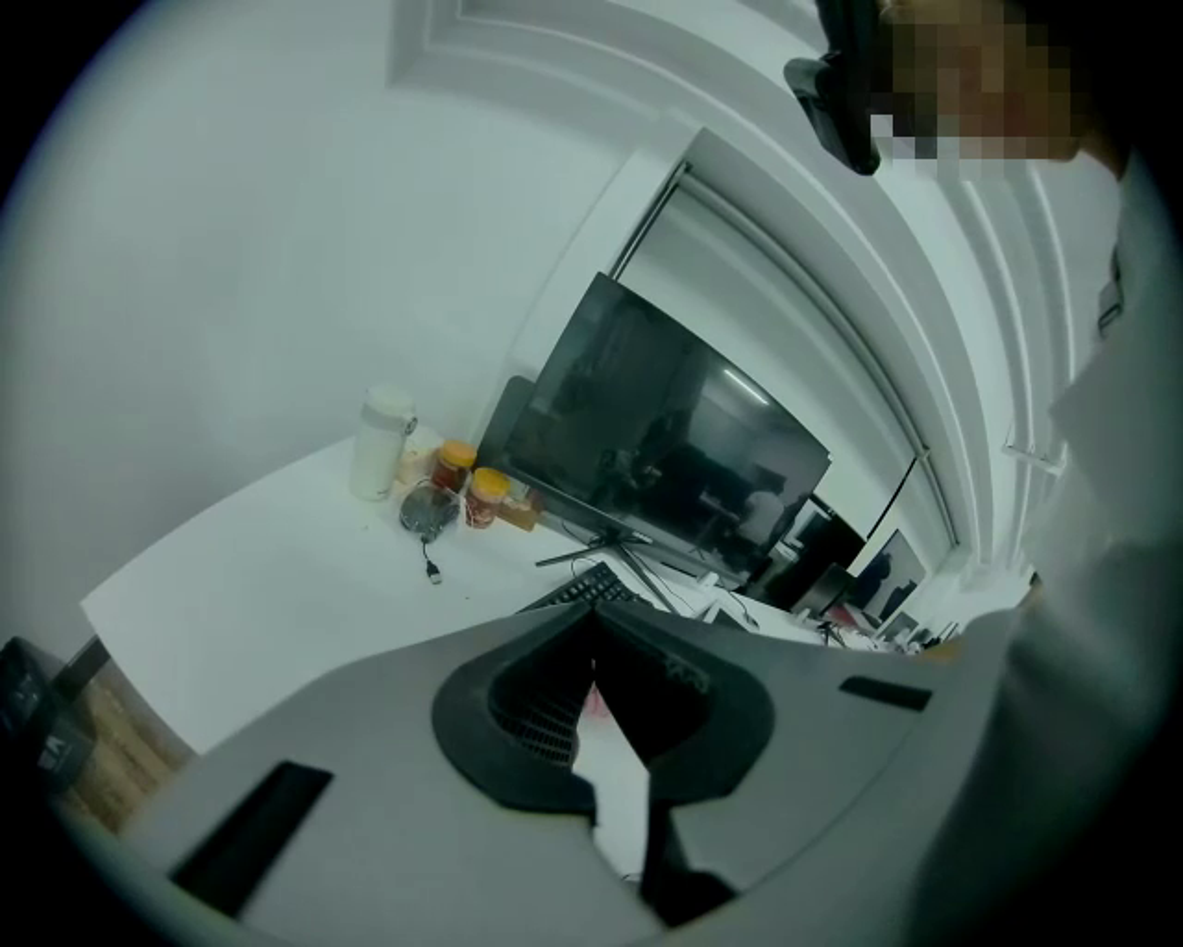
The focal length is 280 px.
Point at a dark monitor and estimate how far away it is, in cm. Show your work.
Location: (638, 426)
Edges: (606, 530), (722, 356)
Span in the image = √((722 − 606)² + (530 − 356)²) = 209 px
True span ≈ 37.7 cm
Distance = focal length × true span / span in the image = 280 × 37.7 / 209 = 50.5 cm
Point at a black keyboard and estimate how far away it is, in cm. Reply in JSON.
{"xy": [597, 583], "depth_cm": 46.2}
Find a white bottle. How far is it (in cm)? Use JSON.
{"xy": [389, 413], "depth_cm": 32.3}
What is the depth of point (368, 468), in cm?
35.0
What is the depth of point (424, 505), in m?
0.39
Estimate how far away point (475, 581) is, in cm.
37.4
